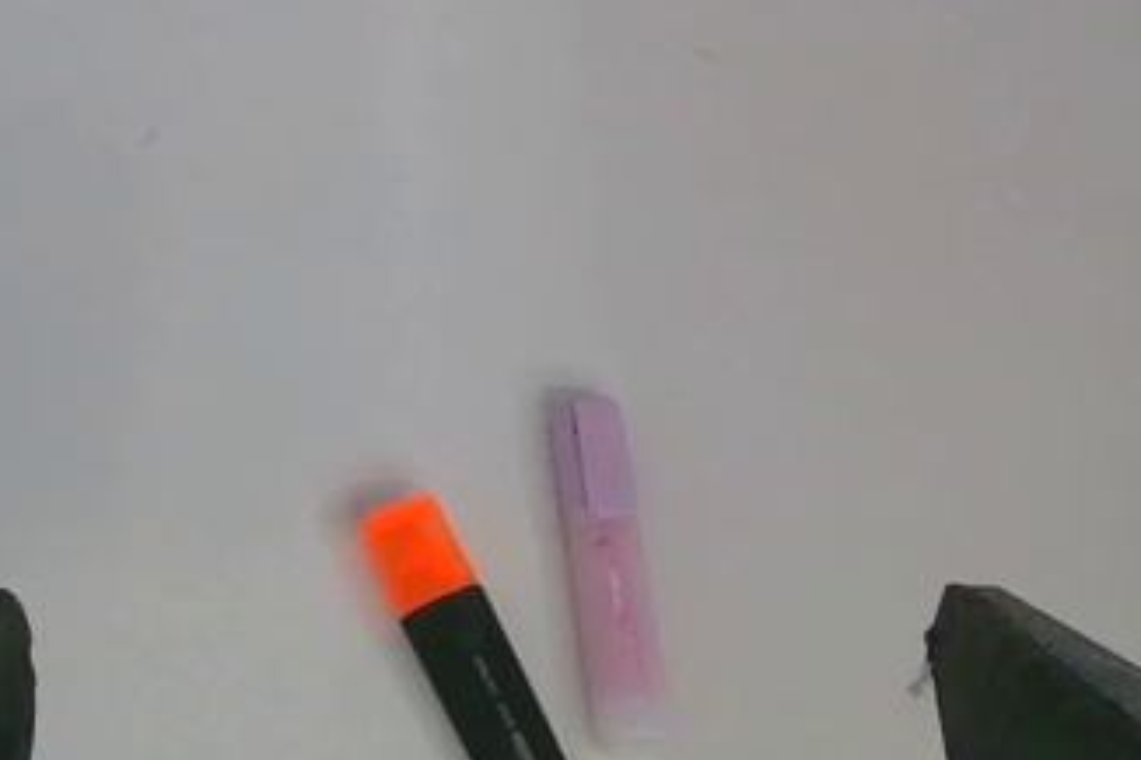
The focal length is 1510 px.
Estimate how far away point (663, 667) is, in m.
0.470
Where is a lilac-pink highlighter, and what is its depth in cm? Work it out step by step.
Pixel: (586, 418)
Edges: (584, 394), (633, 751)
Size in pixels = √((633 − 584)² + (751 − 394)²) = 360 px
Real size ≈ 11.6 cm
Distance = focal length × real size ÷ size in pixels = 1510 × 11.6 ÷ 360 = 48.7 cm
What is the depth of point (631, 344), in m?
0.523
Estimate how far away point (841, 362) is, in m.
0.543
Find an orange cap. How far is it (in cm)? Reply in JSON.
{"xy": [407, 541], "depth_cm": 44.9}
